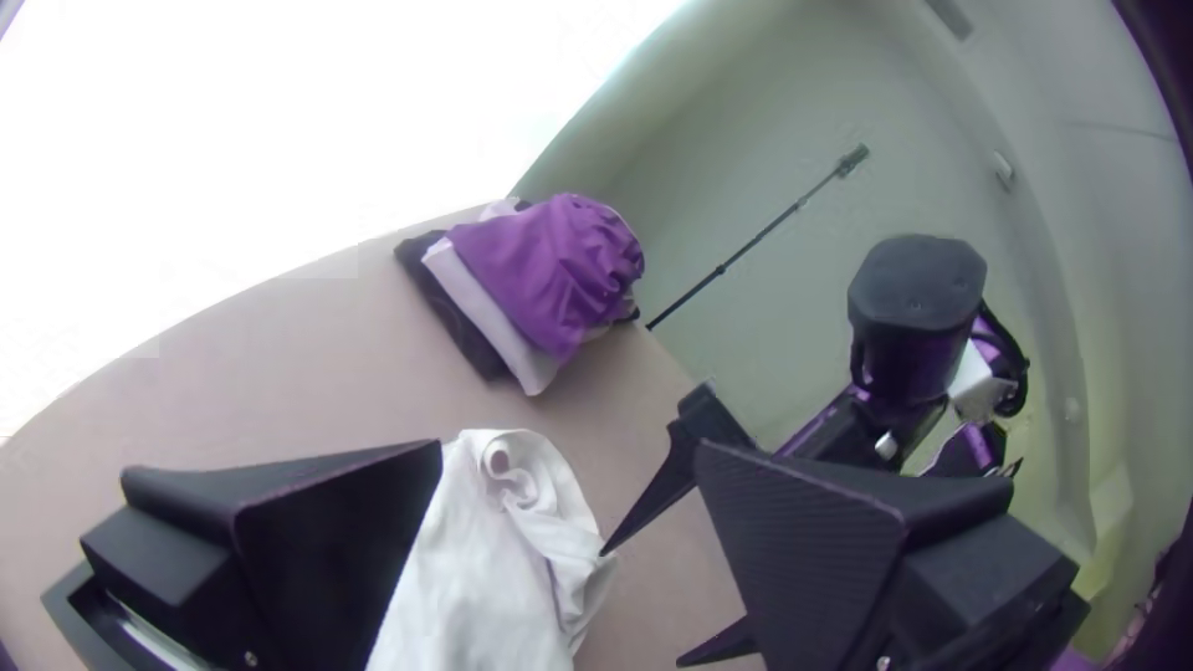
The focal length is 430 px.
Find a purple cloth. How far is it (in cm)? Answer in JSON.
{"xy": [553, 260], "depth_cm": 43.8}
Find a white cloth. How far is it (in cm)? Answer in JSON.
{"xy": [503, 583], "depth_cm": 23.7}
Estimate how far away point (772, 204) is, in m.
1.477
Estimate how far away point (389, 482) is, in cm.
7.8
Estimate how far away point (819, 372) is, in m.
1.630
